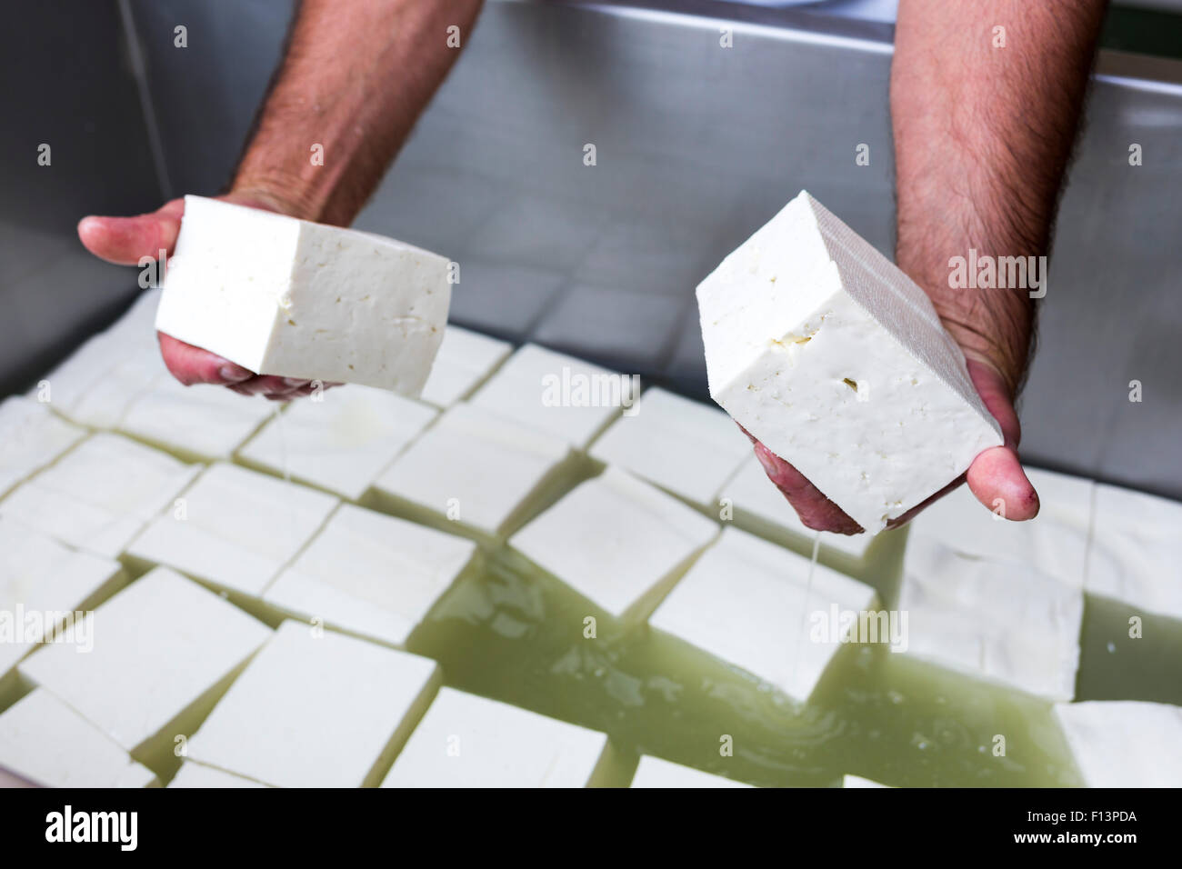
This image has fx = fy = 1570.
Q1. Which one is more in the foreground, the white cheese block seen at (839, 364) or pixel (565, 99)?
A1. The white cheese block seen at (839, 364).

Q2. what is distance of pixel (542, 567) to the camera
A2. 101.5 cm.

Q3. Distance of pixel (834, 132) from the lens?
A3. 103.5 cm.

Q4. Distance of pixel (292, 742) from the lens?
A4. 88.6 cm.

